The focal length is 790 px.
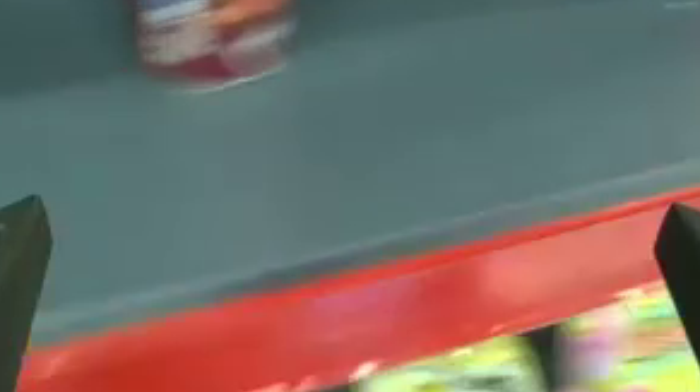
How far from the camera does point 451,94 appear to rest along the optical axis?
0.350 metres

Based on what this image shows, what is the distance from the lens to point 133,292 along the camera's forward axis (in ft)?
0.848

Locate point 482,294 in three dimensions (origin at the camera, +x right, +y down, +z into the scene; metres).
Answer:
(0.048, 0.037, 0.290)

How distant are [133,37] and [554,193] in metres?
0.213

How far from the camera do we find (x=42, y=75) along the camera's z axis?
359 millimetres

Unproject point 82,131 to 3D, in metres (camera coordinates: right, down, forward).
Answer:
(-0.112, -0.027, 0.328)

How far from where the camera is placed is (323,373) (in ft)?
0.916

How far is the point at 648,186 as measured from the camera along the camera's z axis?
0.307m

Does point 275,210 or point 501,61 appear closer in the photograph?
point 275,210

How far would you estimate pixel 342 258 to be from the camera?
274 mm

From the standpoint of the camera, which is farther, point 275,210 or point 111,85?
point 111,85

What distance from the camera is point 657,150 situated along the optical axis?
323 mm

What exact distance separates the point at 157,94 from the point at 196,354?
5.33 inches

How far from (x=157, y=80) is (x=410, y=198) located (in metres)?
0.135

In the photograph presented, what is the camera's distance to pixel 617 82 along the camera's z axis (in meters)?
0.359

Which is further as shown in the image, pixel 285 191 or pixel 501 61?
pixel 501 61

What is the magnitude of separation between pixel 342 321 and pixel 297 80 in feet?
0.419

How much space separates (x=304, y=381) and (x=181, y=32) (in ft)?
0.514

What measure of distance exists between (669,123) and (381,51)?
0.129m

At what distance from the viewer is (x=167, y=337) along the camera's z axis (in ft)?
0.841

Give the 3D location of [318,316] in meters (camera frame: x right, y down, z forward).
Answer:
(-0.011, 0.042, 0.270)
